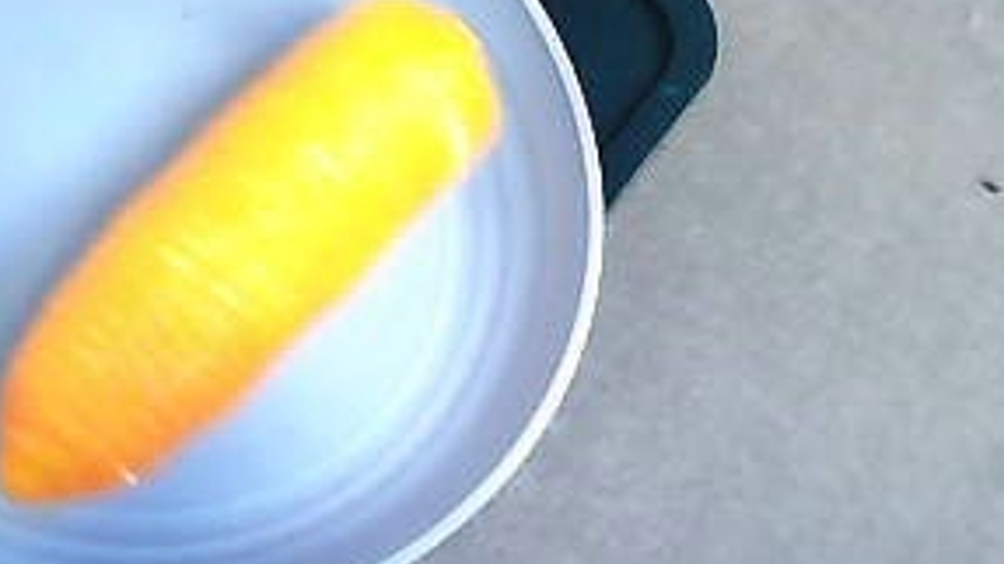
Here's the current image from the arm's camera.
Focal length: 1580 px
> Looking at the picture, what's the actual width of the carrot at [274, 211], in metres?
~0.047 m
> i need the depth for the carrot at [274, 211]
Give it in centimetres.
~33.9 cm
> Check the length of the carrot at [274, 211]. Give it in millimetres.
~147 mm
